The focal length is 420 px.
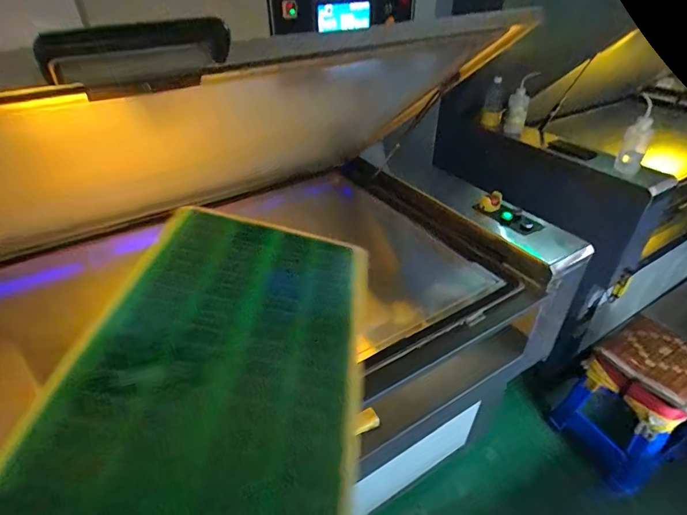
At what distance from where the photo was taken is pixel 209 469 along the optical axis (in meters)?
0.436

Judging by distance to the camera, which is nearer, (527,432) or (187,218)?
(187,218)

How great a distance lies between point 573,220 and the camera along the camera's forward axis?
1.563 meters

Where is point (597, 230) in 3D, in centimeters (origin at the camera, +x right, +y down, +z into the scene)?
(90.9, -9.8, 148.9)

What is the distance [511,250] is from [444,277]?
29.5 centimetres

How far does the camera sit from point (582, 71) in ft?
5.049

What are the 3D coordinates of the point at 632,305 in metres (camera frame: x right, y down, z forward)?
(1.458, 0.240, 2.098)

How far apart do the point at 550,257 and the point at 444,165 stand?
1198mm

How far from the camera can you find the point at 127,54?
1.476ft

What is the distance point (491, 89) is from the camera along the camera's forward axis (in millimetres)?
1751

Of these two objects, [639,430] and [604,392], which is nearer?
[639,430]

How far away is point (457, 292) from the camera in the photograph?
126.9 centimetres

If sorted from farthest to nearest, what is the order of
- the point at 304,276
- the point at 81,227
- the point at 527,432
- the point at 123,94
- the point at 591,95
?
the point at 591,95, the point at 527,432, the point at 81,227, the point at 304,276, the point at 123,94

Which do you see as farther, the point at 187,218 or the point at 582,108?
the point at 582,108

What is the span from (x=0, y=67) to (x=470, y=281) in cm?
113.0

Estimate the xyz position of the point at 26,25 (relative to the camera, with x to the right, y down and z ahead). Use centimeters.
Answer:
(-32.5, -23.8, 42.7)

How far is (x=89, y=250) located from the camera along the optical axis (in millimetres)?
1099

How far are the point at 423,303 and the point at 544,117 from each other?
1040 mm

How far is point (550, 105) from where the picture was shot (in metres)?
1.701

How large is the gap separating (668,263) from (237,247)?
7.209 feet

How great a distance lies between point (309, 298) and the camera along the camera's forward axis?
660mm

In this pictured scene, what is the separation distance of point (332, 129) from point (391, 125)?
0.183 m

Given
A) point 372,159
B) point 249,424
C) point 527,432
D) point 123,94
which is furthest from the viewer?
point 527,432
